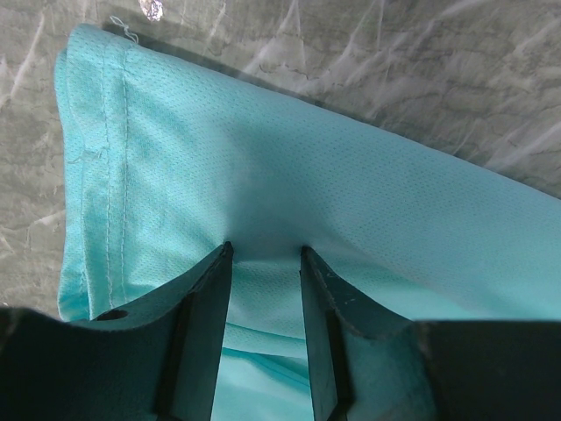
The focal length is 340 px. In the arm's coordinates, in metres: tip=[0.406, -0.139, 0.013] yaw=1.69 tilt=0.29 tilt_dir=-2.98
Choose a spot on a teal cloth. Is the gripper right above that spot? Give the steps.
Teal cloth: pixel (188, 158)
Going straight down, the gripper lands at: (265, 253)
Error right in the picture ~ -0.027 m
Error up in the picture ~ 0.046 m
Picture right, in the arm's axes = (cos(yaw), sin(yaw)) = (cos(1.69), sin(1.69)) = (-0.119, 0.993)
Picture up, in the arm's axes = (-sin(yaw), cos(yaw)) = (-0.993, -0.119)
Move = error right * picture right + error up * picture up = -0.027 * (-0.119, 0.993) + 0.046 * (-0.993, -0.119) = (-0.042, -0.032) m
New position = tip + move = (0.406, -0.139) + (-0.042, -0.032) = (0.364, -0.171) m
Length of the move = sqrt((-0.042)**2 + (-0.032)**2) = 0.053 m
Lined up (within 0.02 m)? 0.053 >= 0.02, so no
